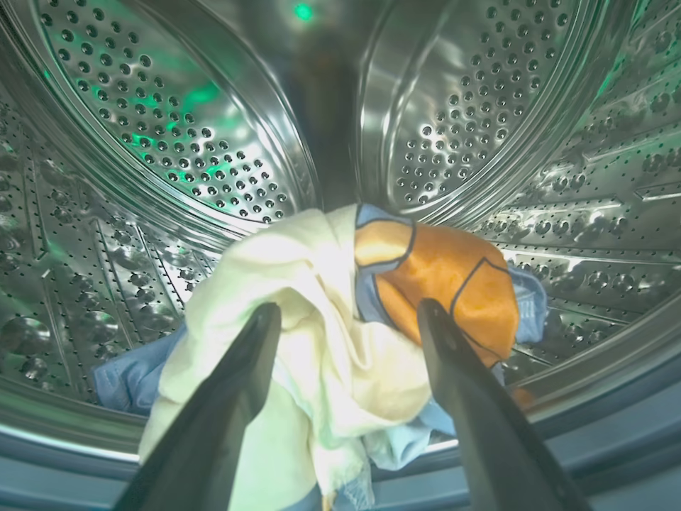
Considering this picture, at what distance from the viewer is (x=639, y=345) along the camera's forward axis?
0.396 ft

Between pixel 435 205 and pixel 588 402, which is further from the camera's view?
pixel 435 205

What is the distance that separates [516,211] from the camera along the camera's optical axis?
321 mm

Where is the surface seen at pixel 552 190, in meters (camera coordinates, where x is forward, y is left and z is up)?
(0.295, -0.190, 0.058)

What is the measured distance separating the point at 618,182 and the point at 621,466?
0.225m

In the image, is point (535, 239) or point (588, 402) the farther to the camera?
point (535, 239)

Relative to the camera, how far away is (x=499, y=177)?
33.5 centimetres

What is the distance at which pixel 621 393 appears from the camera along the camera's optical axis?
4.54 inches

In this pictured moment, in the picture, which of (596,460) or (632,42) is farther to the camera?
(632,42)

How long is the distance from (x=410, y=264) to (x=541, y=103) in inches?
11.24

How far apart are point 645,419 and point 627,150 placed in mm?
226

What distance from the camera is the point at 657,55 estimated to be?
8.85 inches

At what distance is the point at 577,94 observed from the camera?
28.1cm

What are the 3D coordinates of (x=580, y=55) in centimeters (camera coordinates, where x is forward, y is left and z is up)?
(27.0, -20.3, 16.9)

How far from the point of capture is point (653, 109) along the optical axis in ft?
0.753

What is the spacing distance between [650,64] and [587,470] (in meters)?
0.288

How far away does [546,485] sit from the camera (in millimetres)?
52

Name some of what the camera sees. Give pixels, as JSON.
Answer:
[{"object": "cream garment", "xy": [303, 298]}]
